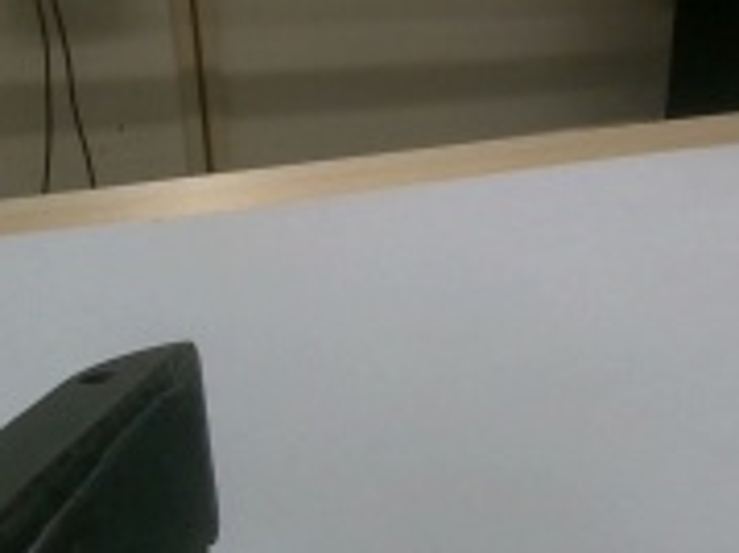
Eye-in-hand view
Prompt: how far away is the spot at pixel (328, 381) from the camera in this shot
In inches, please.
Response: 11.8

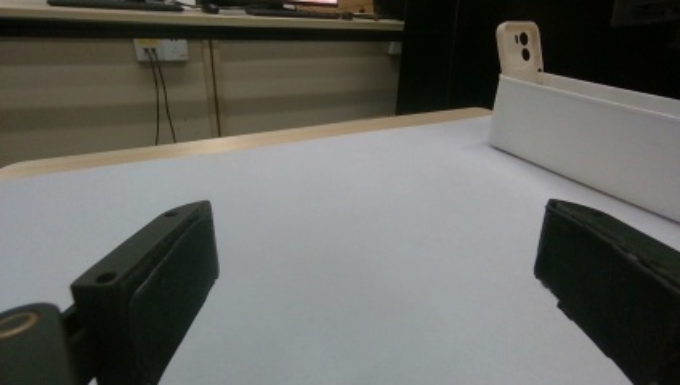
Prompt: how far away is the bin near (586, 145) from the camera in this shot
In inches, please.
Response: 14.8

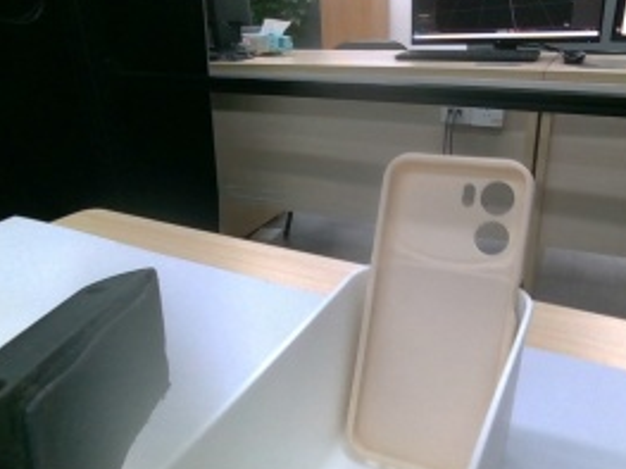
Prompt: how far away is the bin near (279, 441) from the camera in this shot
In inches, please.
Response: 9.1

